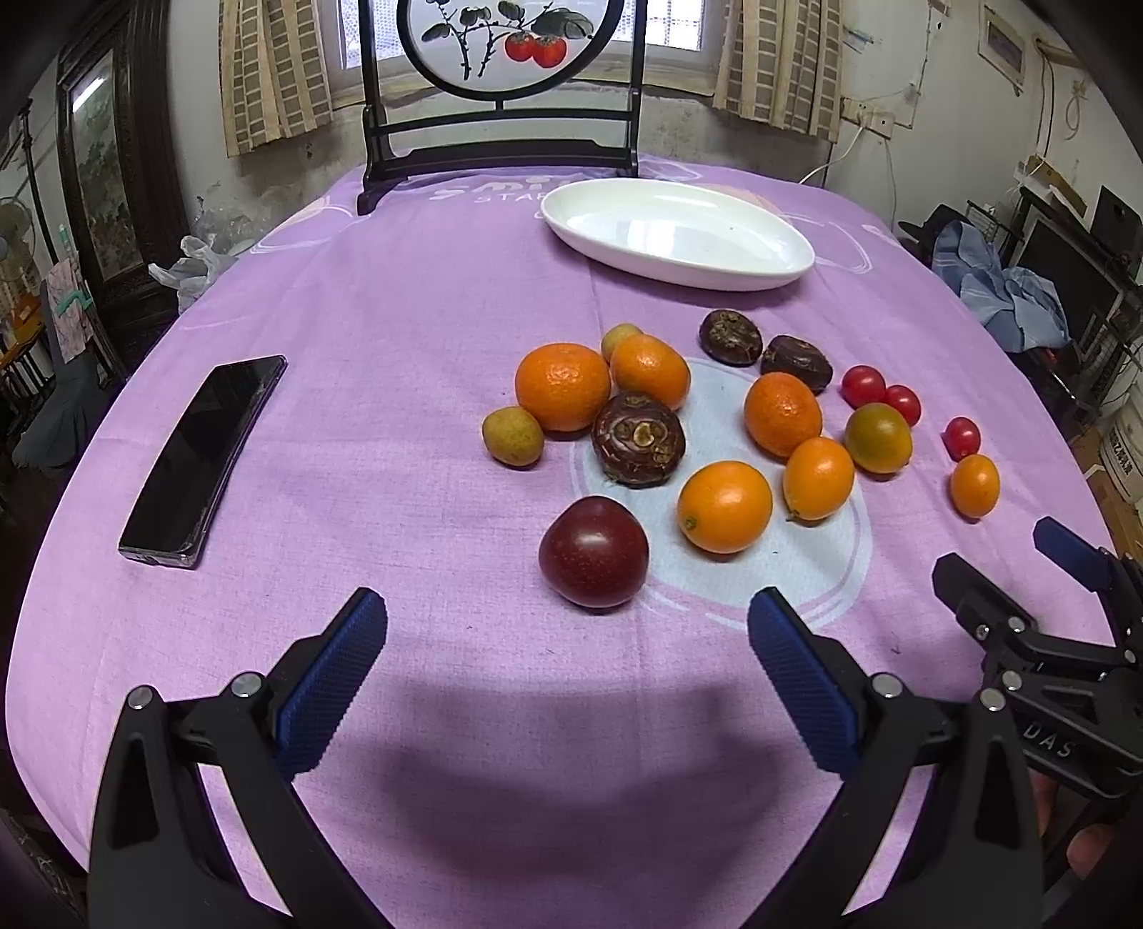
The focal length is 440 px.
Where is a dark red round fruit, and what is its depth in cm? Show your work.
Location: (593, 553)
Endpoints: (558, 516), (635, 594)
Size in pixels = sqrt((635 - 558)^2 + (594 - 516)^2) = 110 px
Physical size ≈ 3.8 cm
Distance = focal length * physical size / size in pixels = 440 * 3.8 / 110 = 15.2 cm
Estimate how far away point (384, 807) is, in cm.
11.0
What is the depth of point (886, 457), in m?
0.188
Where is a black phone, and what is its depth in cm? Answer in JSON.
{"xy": [212, 434], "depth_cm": 20.6}
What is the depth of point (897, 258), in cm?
41.0
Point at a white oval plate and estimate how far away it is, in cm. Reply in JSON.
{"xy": [664, 230], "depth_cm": 38.2}
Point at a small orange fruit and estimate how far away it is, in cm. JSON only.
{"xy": [724, 507], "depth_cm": 15.7}
